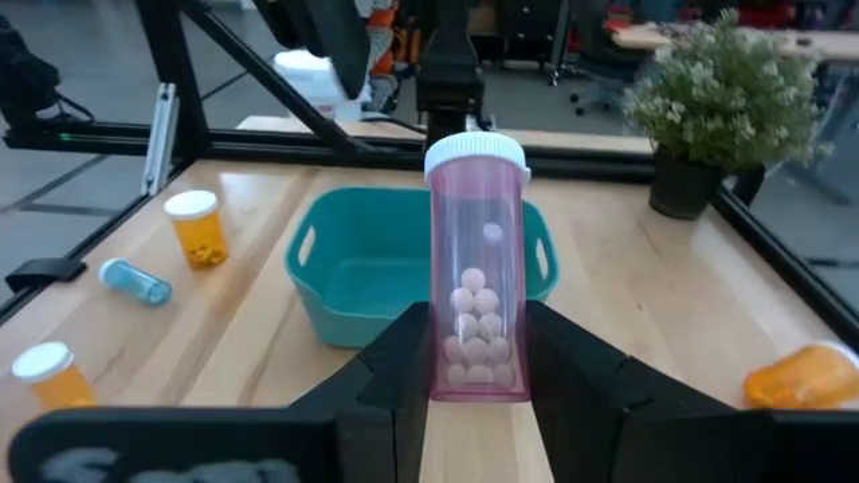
Operator: Going from the orange bottle at [810, 381] to the teal bin at [356, 262], what are the camera-frame left/right, up/down and forward/back distances? Report lengths in m.
Robot: Left by 0.337 m, up by 0.077 m, forward by 0.139 m.
Operator: Does the small medicine bottle at [192, 207] come in wider than 0.02 m? Write 1 for yes and 0 for no.
Robot: 1
Operator: Identify the direction, left or right, in which the small medicine bottle at [192, 207] must move to be horizontally centred in the picture.
Robot: Right.
Operator: To end up at the orange bottle at [810, 381], does the pink medicine bottle at [475, 172] have to move farther from the camera or closer to it?
Robot: Farther.
Operator: Would getting the small medicine bottle at [192, 207] to the pink medicine bottle at [475, 172] involve moving it closer to the camera or farther from the camera?
Robot: Closer.
Operator: Does the small medicine bottle at [192, 207] appear to the left or to the right of the pink medicine bottle at [475, 172] in the frame?
Robot: Left.
Operator: Looking at the frame, which way is the pink medicine bottle at [475, 172] from the orange bottle at [810, 381], up or down?
Robot: Up.
